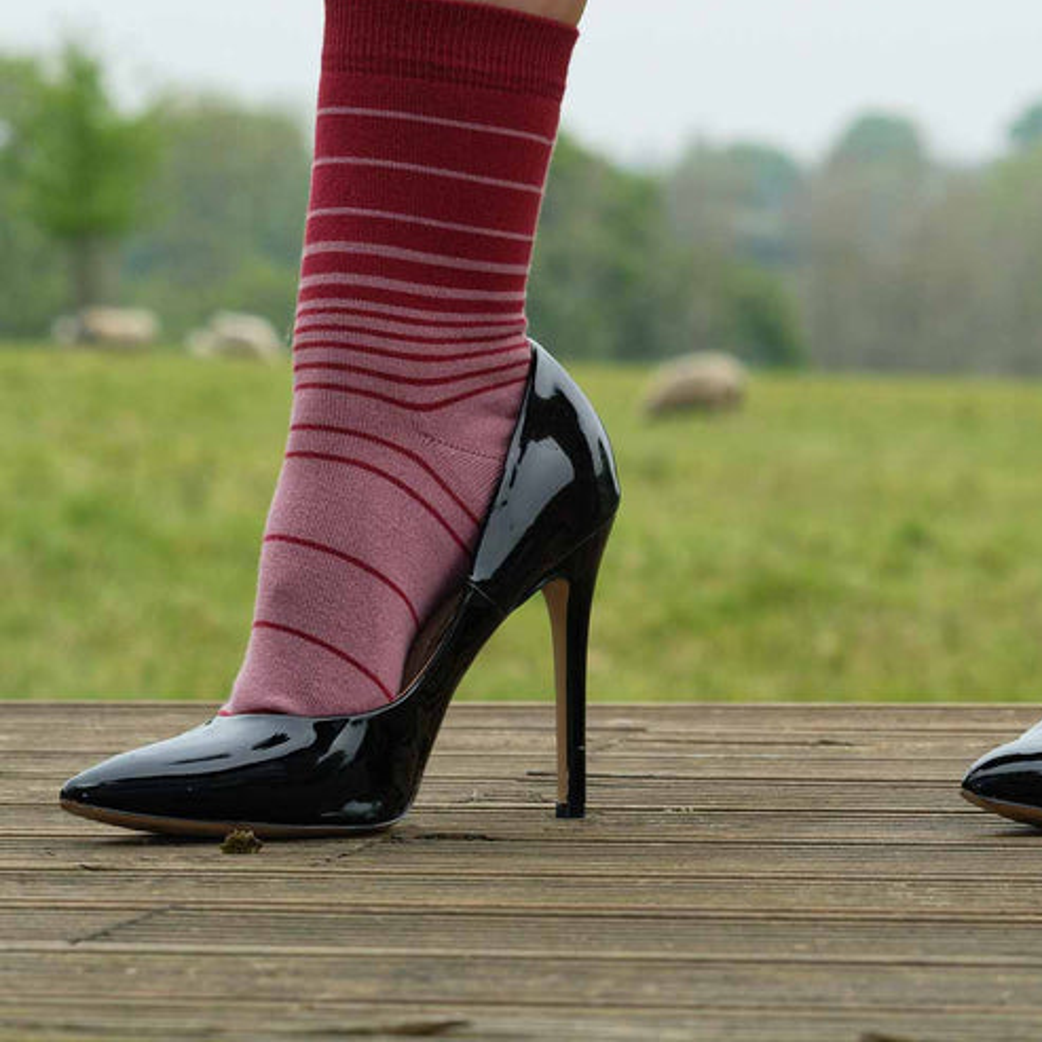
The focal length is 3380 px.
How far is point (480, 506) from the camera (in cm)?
132.1
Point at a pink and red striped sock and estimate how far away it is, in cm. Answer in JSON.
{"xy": [404, 332], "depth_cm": 130.9}
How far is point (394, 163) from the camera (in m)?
1.30
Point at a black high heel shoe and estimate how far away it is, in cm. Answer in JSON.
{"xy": [402, 732], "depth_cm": 127.8}
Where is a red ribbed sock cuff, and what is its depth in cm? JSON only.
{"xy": [447, 41], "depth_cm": 129.6}
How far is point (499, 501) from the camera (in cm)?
132.2
